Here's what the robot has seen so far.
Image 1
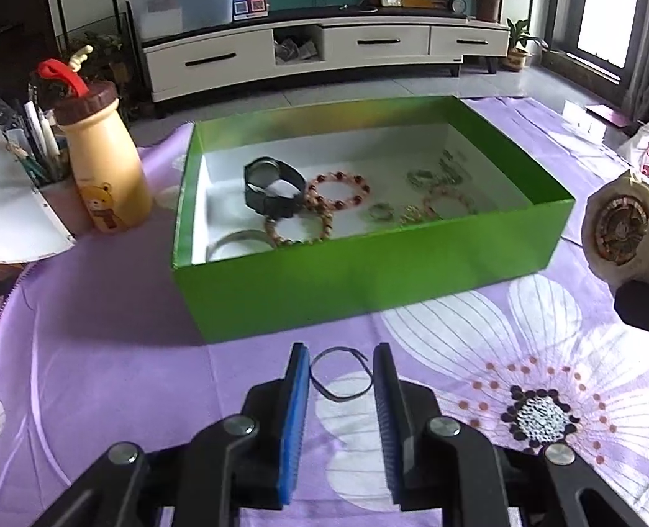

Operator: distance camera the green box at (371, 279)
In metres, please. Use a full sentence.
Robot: Relative to the camera, the green box at (371, 279) sits at a depth of 0.235 meters.
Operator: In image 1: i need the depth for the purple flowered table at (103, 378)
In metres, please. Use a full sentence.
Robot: The purple flowered table at (103, 378) appears at a camera distance of 0.225 meters.
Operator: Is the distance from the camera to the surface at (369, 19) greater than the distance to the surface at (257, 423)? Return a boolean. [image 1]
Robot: True
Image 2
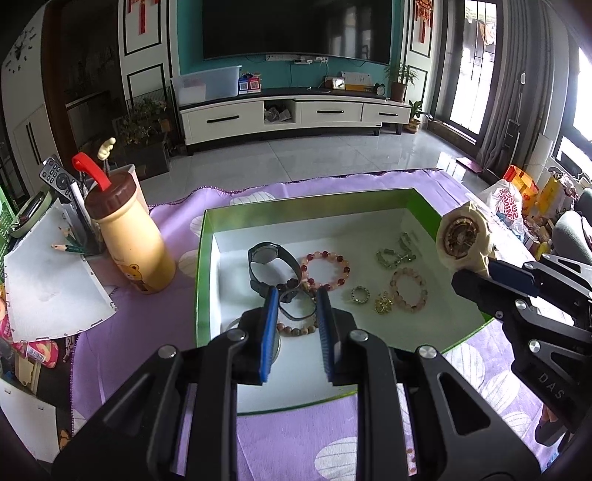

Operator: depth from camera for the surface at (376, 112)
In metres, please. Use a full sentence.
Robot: From the viewpoint of this photo, the surface at (376, 112) is 1.719 meters away.
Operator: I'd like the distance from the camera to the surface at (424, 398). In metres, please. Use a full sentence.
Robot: The distance between the lens and the surface at (424, 398) is 0.048 meters.
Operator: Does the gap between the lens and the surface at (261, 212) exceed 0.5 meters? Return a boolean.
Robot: False
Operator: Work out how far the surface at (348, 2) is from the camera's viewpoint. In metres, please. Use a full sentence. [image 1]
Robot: The camera is separated from the surface at (348, 2) by 1.758 meters.
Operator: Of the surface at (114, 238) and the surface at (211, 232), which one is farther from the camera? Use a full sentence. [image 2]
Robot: Of the two, the surface at (211, 232) and the surface at (114, 238), the farther is the surface at (211, 232).
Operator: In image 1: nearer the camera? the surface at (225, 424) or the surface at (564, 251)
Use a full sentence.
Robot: Between the surface at (225, 424) and the surface at (564, 251), the one that comes first in depth is the surface at (225, 424).
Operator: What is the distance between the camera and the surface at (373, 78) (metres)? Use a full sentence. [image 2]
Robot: The distance from the camera to the surface at (373, 78) is 1.731 meters.
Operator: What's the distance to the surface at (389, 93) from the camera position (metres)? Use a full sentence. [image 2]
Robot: The image puts the surface at (389, 93) at a depth of 1.849 meters.
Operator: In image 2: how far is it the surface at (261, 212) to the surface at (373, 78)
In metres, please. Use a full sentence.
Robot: A string stretched from the surface at (261, 212) to the surface at (373, 78) would measure 2.239 meters.
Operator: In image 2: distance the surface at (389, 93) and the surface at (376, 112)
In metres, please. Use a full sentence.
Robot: The distance separating the surface at (389, 93) and the surface at (376, 112) is roughly 0.444 meters.
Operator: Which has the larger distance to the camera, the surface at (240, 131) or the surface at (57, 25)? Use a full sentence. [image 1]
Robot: Looking at the surface at (240, 131) and the surface at (57, 25), the one further back is the surface at (57, 25).
